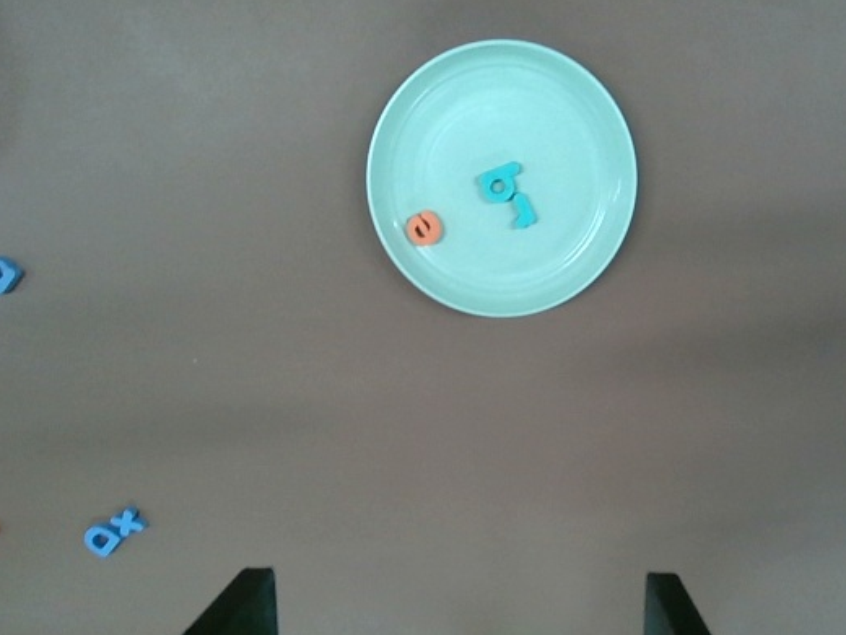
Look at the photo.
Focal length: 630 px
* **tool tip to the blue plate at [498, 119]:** 38.3 cm
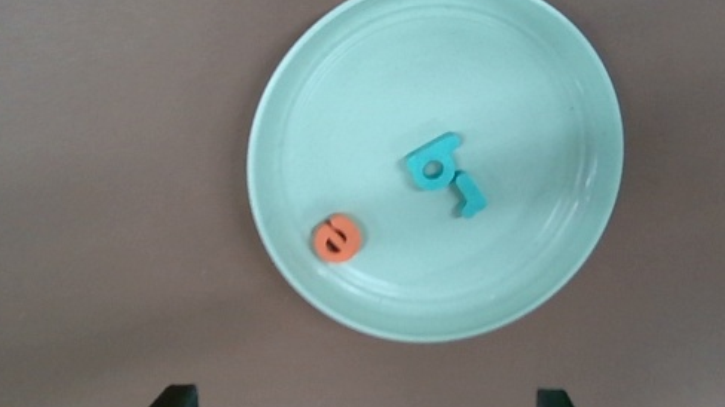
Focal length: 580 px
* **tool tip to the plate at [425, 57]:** 19.0 cm
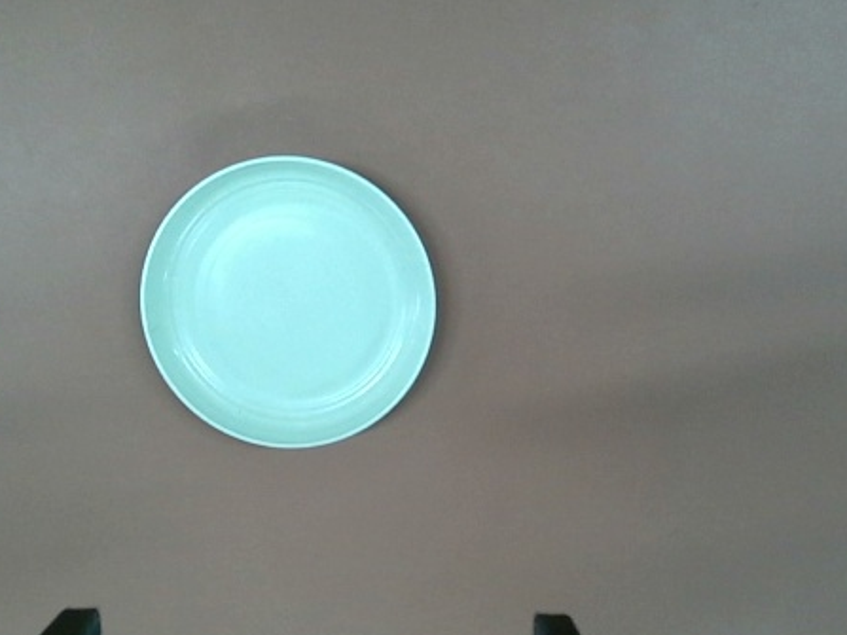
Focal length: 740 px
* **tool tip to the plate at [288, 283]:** 36.9 cm
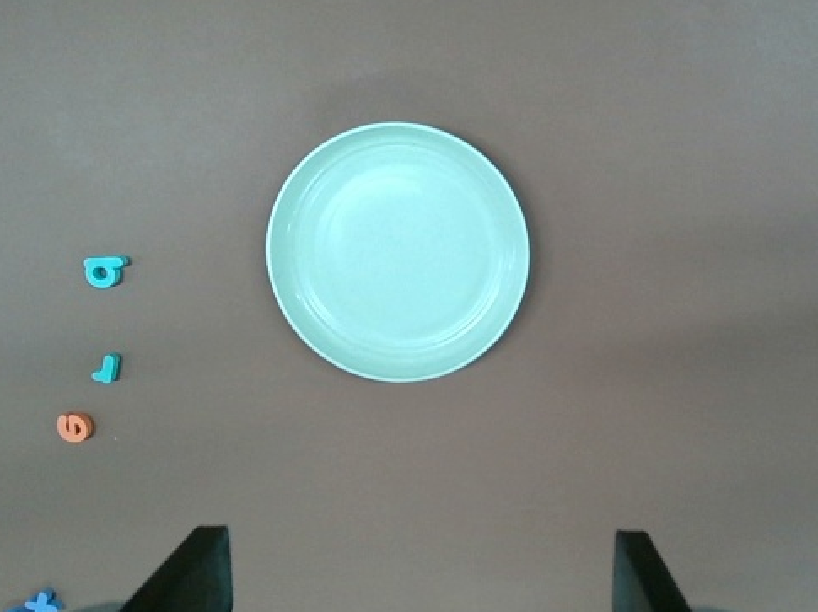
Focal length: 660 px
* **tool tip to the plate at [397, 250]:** 36.8 cm
